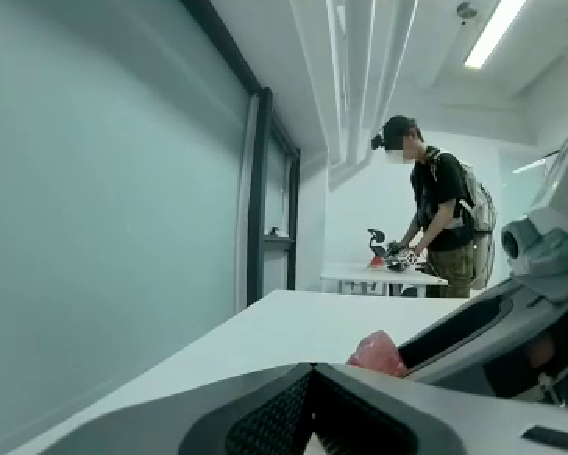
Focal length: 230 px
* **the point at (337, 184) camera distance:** 3.06 m
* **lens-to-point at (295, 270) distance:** 2.14 m
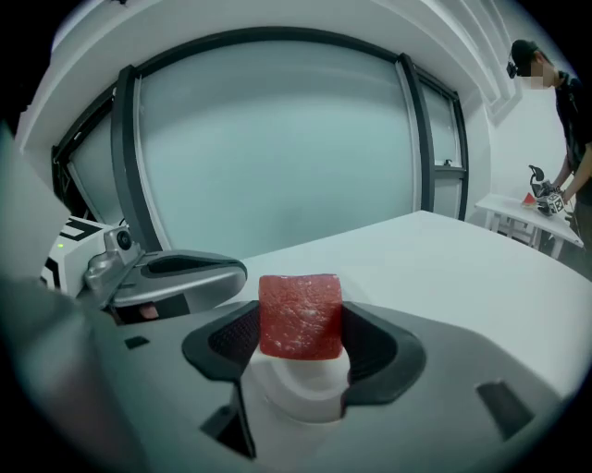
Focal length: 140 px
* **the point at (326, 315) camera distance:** 0.10 m
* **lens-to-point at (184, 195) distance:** 0.52 m
